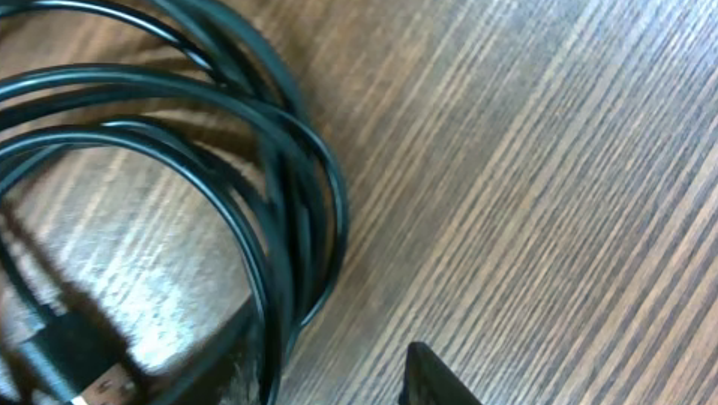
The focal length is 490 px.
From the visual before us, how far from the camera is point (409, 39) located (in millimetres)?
114

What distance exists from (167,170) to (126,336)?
0.132 feet

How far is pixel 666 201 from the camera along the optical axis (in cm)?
12.3

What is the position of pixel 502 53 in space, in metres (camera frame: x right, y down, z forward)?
(0.034, -0.036, 0.117)

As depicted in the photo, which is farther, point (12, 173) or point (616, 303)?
point (616, 303)

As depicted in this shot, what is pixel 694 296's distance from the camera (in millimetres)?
126

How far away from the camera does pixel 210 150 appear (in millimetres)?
111

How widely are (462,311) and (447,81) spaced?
5.5 cm

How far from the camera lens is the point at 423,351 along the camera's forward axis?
0.285ft

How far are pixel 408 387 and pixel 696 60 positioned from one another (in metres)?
0.106

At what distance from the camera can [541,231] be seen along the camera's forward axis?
12.1 cm

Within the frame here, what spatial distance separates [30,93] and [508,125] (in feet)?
0.360

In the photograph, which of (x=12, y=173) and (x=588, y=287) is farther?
(x=588, y=287)

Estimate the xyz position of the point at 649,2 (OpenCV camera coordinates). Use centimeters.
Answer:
(7.1, -4.9, 11.9)

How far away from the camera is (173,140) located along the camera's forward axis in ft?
0.345

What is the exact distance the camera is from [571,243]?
0.122 m

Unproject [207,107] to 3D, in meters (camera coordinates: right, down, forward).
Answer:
(-0.035, -0.022, 0.110)

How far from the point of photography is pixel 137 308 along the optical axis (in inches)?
4.40

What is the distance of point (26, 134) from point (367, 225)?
0.251ft

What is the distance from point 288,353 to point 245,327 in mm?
12
